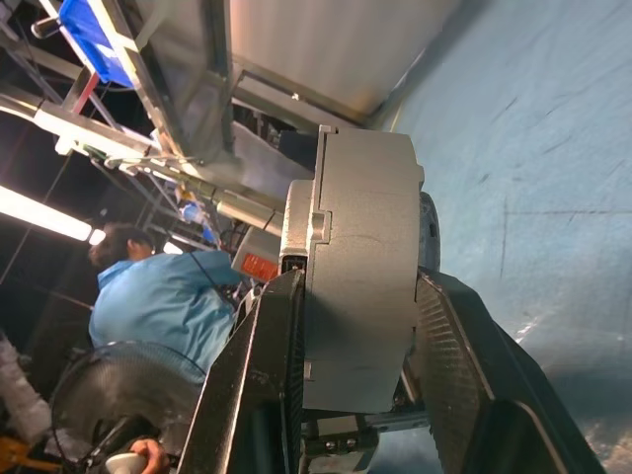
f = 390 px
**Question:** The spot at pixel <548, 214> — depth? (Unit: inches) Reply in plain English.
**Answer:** I'd estimate 8.4 inches.

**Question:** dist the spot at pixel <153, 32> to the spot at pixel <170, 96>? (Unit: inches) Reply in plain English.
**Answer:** Around 6.9 inches.

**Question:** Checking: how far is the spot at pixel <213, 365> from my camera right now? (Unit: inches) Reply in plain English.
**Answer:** Its depth is about 2.7 inches.

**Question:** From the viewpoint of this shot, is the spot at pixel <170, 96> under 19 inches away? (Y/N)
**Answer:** N

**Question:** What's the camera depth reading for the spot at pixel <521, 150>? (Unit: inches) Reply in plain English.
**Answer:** Roughly 10.5 inches.

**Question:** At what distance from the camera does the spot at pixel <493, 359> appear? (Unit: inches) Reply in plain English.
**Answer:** Roughly 2.5 inches.

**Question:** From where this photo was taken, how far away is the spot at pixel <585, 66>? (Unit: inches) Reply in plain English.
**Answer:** That's 9.3 inches.

